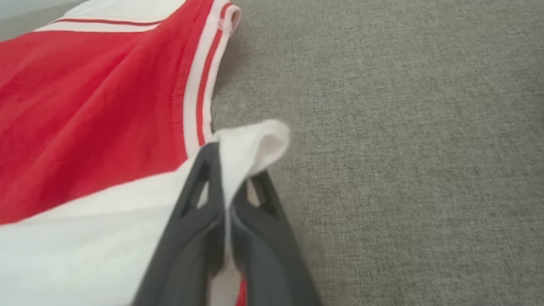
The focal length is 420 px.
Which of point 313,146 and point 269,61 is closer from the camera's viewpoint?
point 313,146

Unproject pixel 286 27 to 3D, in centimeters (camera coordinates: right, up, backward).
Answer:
(0.9, 7.9, -25.7)

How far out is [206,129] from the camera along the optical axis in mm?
199

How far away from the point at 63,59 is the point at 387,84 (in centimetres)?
18.9

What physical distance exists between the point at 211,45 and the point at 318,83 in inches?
2.32

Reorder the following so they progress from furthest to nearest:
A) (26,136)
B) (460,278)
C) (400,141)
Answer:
(26,136), (400,141), (460,278)

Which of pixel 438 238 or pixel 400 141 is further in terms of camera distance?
pixel 400 141

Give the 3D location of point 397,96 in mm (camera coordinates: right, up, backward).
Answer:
(59, 27, -201)

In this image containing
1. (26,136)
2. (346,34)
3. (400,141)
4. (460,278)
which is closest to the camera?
(460,278)

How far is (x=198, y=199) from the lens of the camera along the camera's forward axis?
0.280 ft

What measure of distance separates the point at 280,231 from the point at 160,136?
138 mm

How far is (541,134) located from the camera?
175 mm

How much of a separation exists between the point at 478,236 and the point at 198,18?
0.163 meters

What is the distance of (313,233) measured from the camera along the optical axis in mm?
164

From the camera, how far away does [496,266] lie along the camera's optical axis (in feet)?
0.485

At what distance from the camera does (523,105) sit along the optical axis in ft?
0.611

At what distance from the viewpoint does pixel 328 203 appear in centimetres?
17.0

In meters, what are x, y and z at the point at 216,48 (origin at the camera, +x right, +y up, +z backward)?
(-0.029, 0.055, -0.213)

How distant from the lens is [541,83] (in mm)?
192

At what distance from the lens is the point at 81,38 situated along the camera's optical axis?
25.6 cm

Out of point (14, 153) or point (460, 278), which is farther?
point (14, 153)

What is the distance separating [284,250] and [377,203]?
0.337 feet
